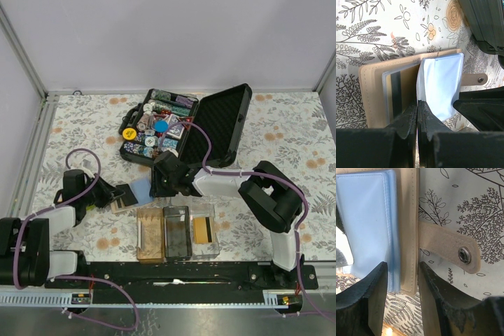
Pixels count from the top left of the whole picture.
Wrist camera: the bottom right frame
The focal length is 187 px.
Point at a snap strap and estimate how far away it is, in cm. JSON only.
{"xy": [447, 247], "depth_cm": 13.2}
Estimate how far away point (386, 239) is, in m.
0.150
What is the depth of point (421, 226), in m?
0.141
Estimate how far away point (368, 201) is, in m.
0.146
